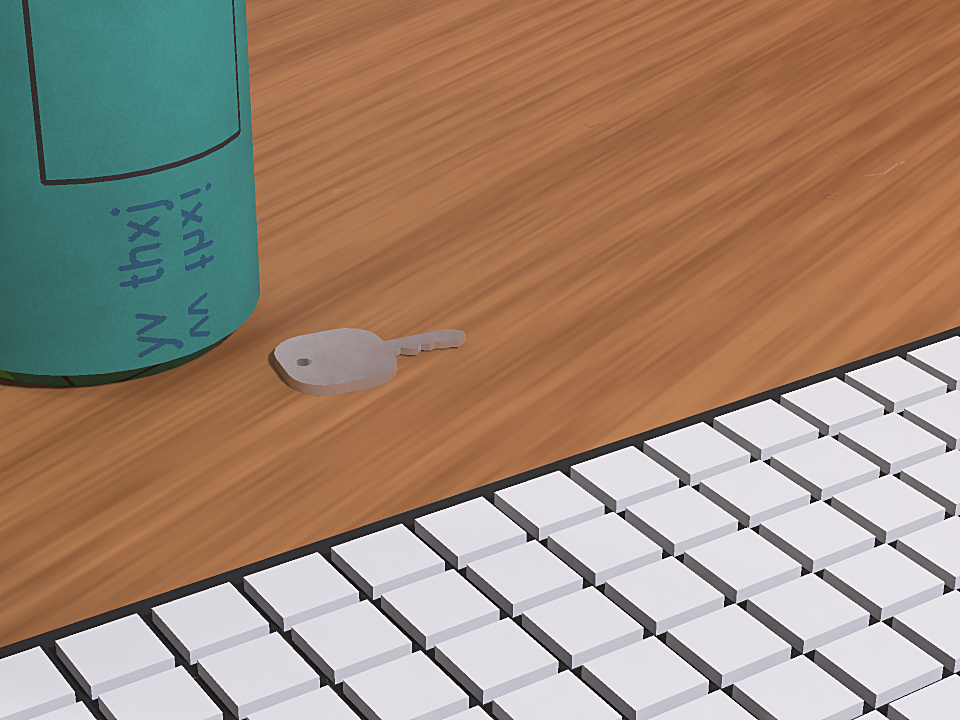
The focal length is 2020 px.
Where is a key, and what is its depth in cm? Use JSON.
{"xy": [350, 358], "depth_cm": 49.2}
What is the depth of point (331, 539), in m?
0.401
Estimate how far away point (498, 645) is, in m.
0.364
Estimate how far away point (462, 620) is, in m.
0.371
